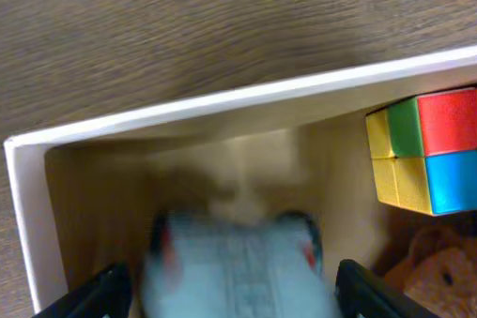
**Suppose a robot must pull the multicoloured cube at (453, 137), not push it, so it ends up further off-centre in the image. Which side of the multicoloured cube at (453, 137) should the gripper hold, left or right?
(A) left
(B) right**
(B)

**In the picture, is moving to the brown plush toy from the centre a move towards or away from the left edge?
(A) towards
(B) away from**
(B)

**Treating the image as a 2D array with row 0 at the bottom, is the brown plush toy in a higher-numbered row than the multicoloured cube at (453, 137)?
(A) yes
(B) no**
(B)

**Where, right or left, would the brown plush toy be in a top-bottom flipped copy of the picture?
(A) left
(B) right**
(B)

